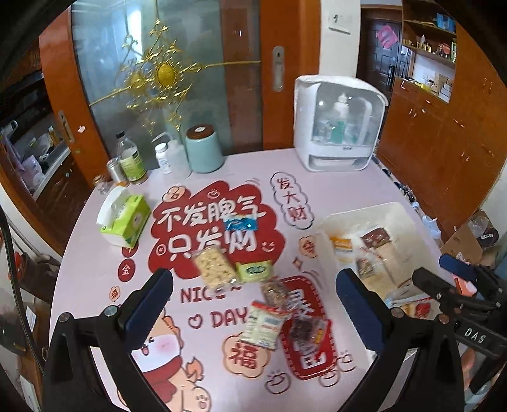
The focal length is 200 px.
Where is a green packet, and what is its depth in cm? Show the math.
Pixel: (257, 271)
Edge pixels: (238, 272), (271, 270)
Size in the image = √((271 − 238)² + (272 − 270)²) = 33 px
True size ≈ 6.5 cm
Distance = focal length × true size ÷ size in the image = 200 × 6.5 ÷ 33 = 39.4 cm
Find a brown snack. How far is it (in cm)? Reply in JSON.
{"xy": [375, 238], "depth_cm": 40.2}
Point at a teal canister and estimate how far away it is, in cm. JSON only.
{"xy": [201, 139], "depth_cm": 52.2}
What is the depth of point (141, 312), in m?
0.071
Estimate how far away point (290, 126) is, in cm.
64.4
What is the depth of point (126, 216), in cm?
41.0
